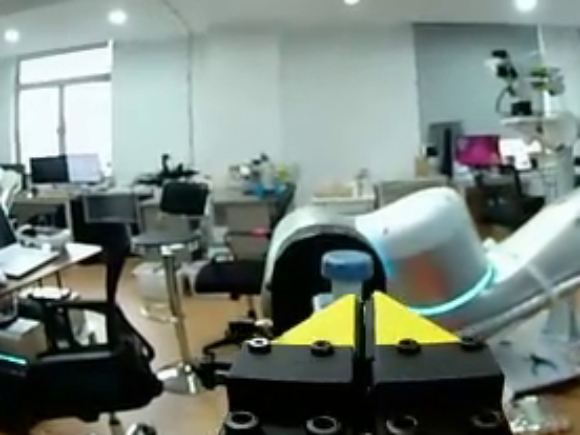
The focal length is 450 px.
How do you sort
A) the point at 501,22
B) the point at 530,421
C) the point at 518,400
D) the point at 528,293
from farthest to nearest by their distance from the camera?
the point at 501,22 > the point at 518,400 > the point at 530,421 > the point at 528,293

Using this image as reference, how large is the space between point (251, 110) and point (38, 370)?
4.072 meters

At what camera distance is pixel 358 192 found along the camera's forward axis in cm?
349.6

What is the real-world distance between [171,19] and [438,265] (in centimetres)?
460.4

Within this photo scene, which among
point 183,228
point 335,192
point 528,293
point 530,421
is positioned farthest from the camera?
point 335,192

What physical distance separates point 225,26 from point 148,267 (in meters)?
2.845

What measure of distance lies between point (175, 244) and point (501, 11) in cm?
427.8

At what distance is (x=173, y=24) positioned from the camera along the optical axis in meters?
4.433

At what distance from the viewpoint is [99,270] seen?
4.252 metres

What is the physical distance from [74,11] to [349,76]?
10.152 feet

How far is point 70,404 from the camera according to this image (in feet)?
3.789

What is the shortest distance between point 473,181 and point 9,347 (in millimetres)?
4290

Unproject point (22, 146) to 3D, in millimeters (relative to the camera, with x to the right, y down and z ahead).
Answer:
(-3664, -758, 5219)

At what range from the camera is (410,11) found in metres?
4.270

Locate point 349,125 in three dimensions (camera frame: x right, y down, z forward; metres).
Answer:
(0.672, -1.038, 4.922)

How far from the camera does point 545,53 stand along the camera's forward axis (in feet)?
15.535

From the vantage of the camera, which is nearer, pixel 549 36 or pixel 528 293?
pixel 528 293

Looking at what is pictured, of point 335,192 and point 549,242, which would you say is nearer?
point 549,242

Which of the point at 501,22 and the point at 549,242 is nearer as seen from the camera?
the point at 549,242

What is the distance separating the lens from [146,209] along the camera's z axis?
394.4 centimetres

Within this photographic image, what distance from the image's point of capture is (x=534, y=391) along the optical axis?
168.2 cm

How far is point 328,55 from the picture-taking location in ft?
15.780

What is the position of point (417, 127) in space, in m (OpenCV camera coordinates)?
(1.460, -1.025, 4.912)
